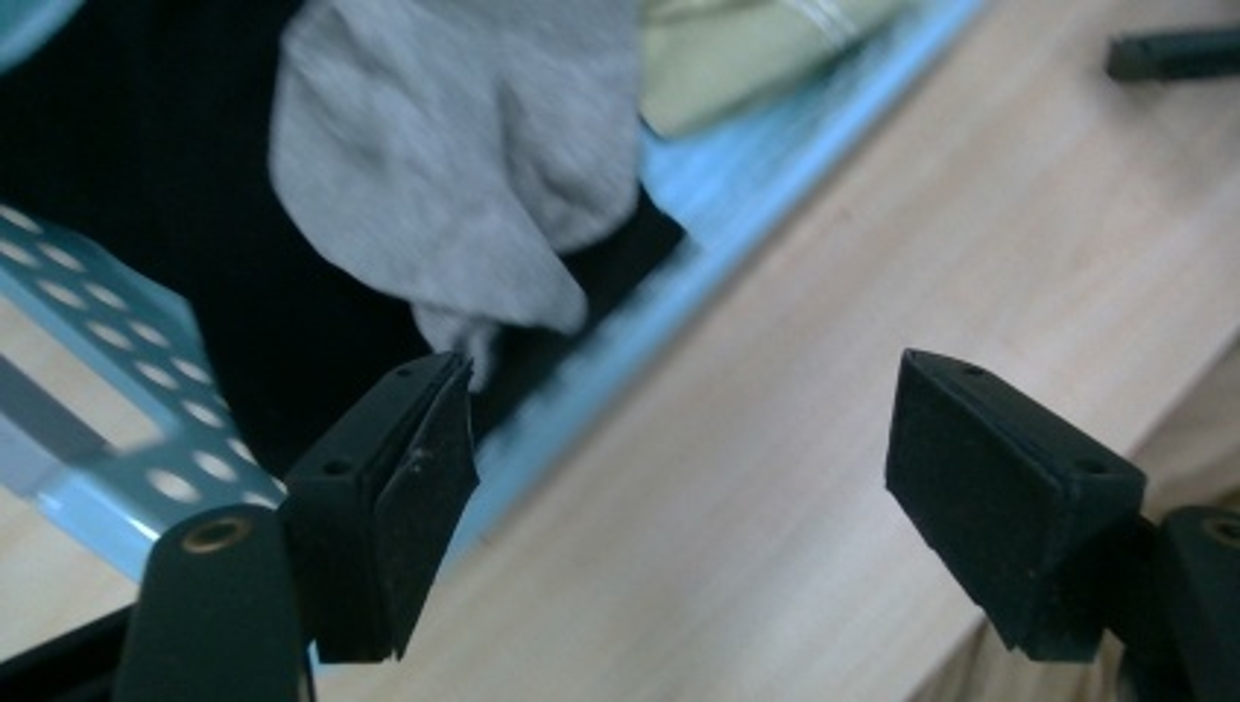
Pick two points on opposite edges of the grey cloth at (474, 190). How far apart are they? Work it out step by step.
True size ≈ 10.6 cm
Edge pixels: (276, 190), (636, 190)
Size in the image = 636 - 276 = 360 px
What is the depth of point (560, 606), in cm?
21.9
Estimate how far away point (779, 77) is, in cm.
20.1
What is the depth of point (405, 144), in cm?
16.4
